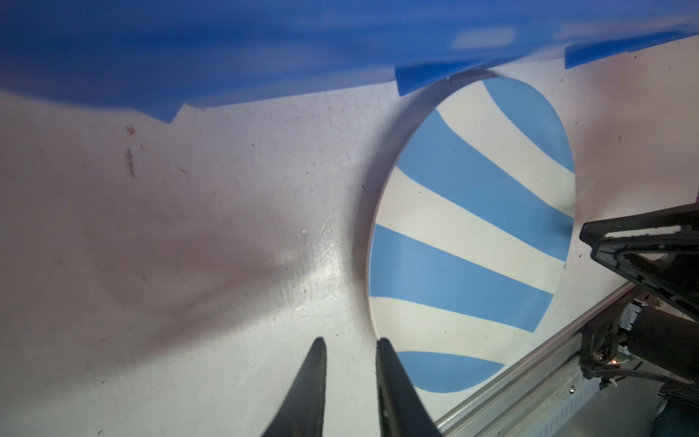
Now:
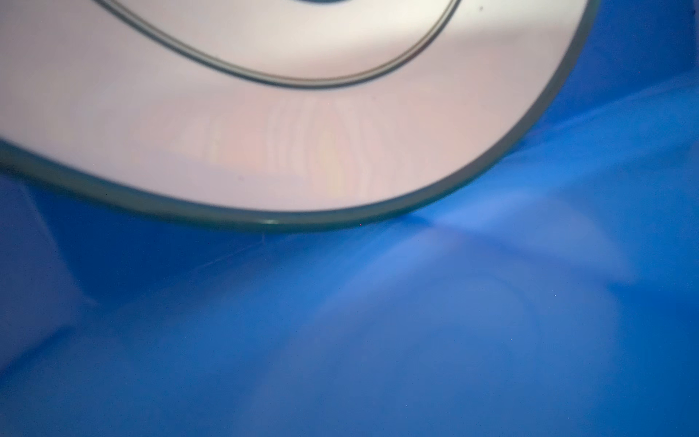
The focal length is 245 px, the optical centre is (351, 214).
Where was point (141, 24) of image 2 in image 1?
out of view
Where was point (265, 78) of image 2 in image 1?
out of view
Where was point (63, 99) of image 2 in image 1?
out of view
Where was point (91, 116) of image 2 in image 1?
out of view
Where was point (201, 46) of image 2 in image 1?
out of view
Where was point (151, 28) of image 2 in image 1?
out of view
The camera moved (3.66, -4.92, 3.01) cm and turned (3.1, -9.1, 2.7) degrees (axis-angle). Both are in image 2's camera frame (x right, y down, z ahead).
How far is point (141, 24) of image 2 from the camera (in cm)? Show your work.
In image 1: out of view, so can't triangulate
Depth by eye ≈ 6.1 cm
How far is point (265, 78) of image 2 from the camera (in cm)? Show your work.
In image 1: out of view, so can't triangulate
Depth by eye ≈ 7.3 cm
